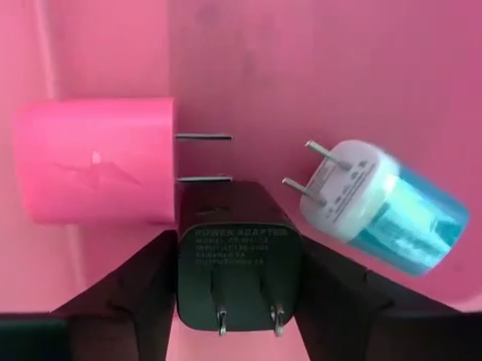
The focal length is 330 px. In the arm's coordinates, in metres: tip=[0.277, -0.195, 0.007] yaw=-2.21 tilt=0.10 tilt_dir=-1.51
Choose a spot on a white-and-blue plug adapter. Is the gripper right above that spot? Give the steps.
White-and-blue plug adapter: at (384, 205)
Going straight down, the gripper lands at: (226, 240)
Error right in the image ≈ 0.040 m
Error up in the image ≈ 0.018 m
Image right, in the arm's axes = (cos(yaw), sin(yaw)) = (cos(-2.21), sin(-2.21)) = (-0.597, -0.803)
Image up, in the arm's axes = (-sin(yaw), cos(yaw)) = (0.803, -0.597)
Move = error right × image right + error up × image up = 0.040 × (-0.597, -0.803) + 0.018 × (0.803, -0.597) = (-0.009, -0.043) m
New position = tip + move = (0.277, -0.195) + (-0.009, -0.043) = (0.268, -0.238) m
Distance to move = √((-0.009)² + (-0.043)²) = 0.044 m
Lined up (within 0.02 m)? 0.044 ≥ 0.02, so no
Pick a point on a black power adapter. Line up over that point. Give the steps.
Black power adapter: at (238, 255)
Going straight down, the gripper lands at: (226, 240)
Error right in the image ≈ -0.002 m
Error up in the image ≈ 0.009 m, ignoring height (the point only appears below the landing spot because of the viewpoint)
Image right, in the arm's axes = (cos(yaw), sin(yaw)) = (cos(-2.21), sin(-2.21)) = (-0.597, -0.803)
Image up, in the arm's axes = (-sin(yaw), cos(yaw)) = (0.803, -0.597)
Move = error right × image right + error up × image up = -0.002 × (-0.597, -0.803) + 0.009 × (0.803, -0.597) = (0.008, -0.004) m
New position = tip + move = (0.277, -0.195) + (0.008, -0.004) = (0.285, -0.199) m
Distance to move = √(0.008² + (-0.004)²) = 0.009 m
Lined up before the move (within 0.02 m)? 0.009 < 0.02, so yes
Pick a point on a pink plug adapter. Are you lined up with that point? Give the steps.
Pink plug adapter: at (95, 159)
Going straight down, the gripper lands at: (226, 240)
Error right in the image ≈ -0.036 m
Error up in the image ≈ 0.033 m
Image right, in the arm's axes = (cos(yaw), sin(yaw)) = (cos(-2.21), sin(-2.21)) = (-0.597, -0.803)
Image up, in the arm's axes = (-sin(yaw), cos(yaw)) = (0.803, -0.597)
Move = error right × image right + error up × image up = -0.036 × (-0.597, -0.803) + 0.033 × (0.803, -0.597) = (0.048, 0.009) m
New position = tip + move = (0.277, -0.195) + (0.048, 0.009) = (0.325, -0.186) m
Distance to move = √(0.048² + 0.009²) = 0.049 m
Lined up (within 0.02 m)? 0.049 ≥ 0.02, so no
